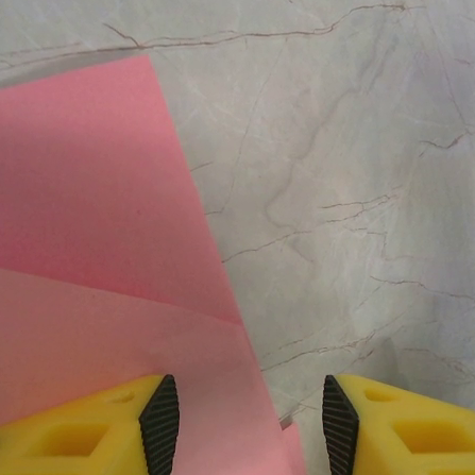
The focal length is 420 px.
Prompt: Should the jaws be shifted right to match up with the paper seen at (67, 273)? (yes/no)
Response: no

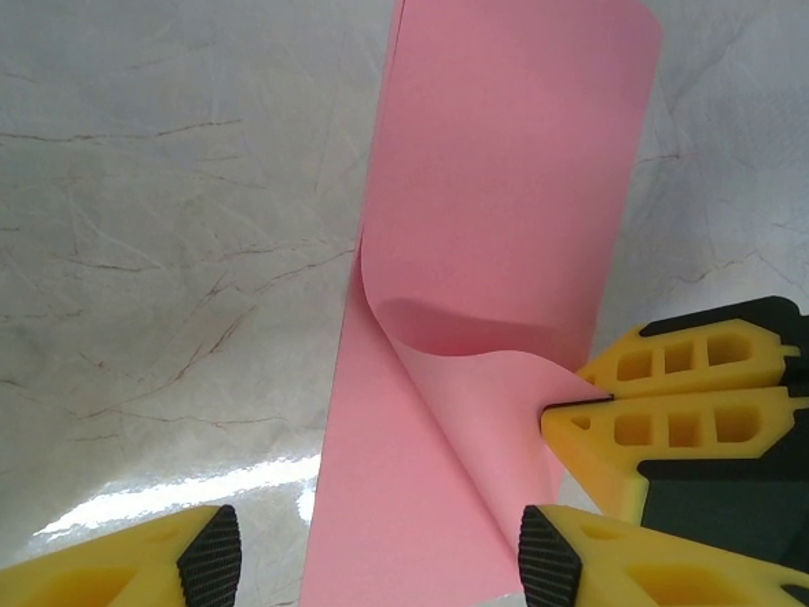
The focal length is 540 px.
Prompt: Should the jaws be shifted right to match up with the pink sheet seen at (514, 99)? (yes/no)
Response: yes

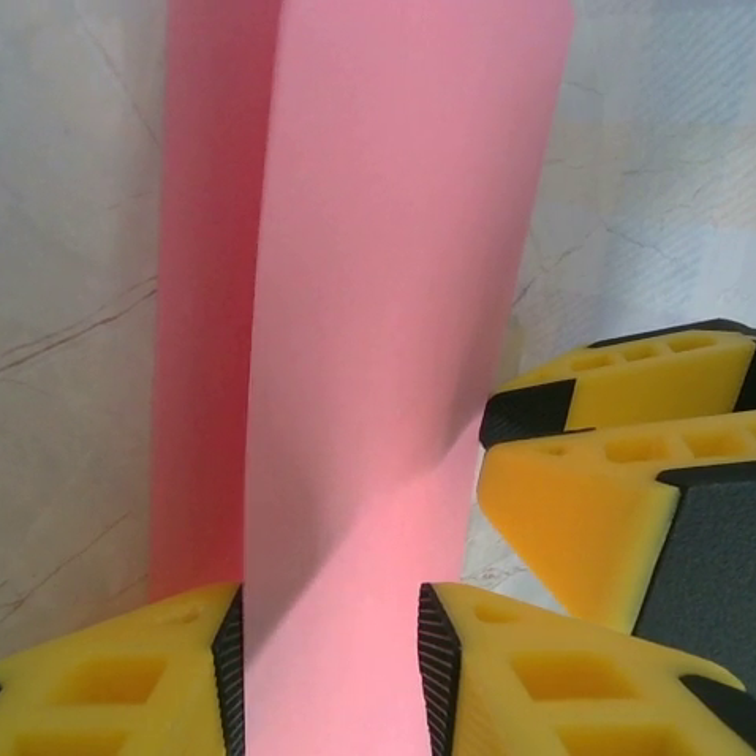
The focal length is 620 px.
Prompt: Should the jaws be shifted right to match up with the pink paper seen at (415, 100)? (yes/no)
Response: yes

